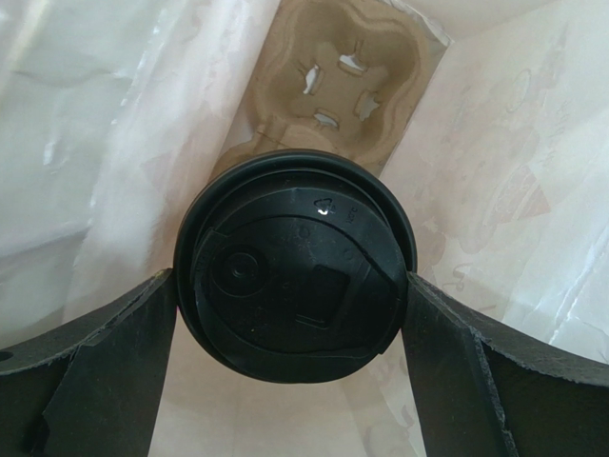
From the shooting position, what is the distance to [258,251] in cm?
13.0

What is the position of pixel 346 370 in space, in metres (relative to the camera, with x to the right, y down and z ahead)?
(0.014, 0.048, 0.139)

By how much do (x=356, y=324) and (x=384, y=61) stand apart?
20.6 cm

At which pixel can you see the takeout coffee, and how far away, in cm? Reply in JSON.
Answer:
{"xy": [294, 261], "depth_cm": 13.1}

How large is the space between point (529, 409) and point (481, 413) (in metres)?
0.018

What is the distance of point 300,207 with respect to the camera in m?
0.128

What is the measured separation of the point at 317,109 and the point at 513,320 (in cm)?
19.0

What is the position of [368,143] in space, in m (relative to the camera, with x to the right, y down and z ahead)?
(0.046, -0.061, 0.297)

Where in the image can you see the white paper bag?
(547, 190)

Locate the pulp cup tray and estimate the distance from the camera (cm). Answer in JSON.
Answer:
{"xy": [338, 86], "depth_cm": 29.2}

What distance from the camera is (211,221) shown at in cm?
13.2

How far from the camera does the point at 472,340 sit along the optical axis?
9.0 centimetres

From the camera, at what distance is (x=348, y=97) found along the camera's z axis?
0.295 m

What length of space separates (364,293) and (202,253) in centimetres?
5.4

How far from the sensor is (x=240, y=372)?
140 mm

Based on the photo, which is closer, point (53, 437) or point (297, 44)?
point (53, 437)

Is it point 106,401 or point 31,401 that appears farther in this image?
point 106,401

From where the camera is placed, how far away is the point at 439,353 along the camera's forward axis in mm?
109

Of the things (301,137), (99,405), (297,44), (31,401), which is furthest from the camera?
(301,137)

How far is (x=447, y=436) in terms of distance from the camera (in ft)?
0.339
